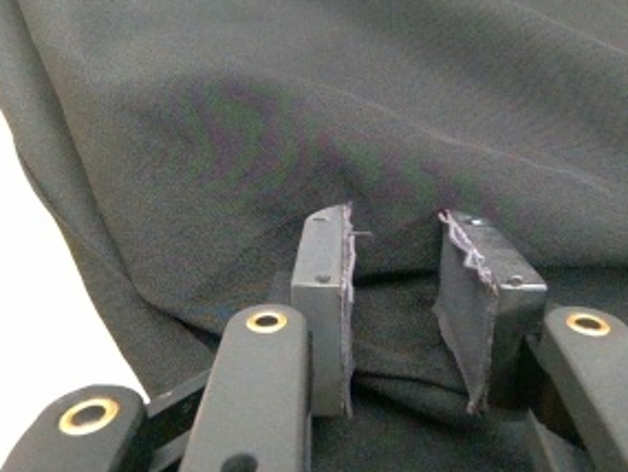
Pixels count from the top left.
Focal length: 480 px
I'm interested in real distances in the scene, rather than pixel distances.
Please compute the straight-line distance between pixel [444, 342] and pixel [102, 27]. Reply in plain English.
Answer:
Roughly 0.126m in a straight line.
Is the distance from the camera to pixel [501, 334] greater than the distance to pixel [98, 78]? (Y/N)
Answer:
N.
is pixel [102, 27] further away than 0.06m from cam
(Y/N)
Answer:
Y.
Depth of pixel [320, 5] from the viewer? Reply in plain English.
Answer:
Pixel [320, 5] sits about 0.170m away.
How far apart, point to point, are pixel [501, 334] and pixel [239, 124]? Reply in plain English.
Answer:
Looks like 0.079m.
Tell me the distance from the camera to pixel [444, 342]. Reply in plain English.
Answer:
That's 0.103m.
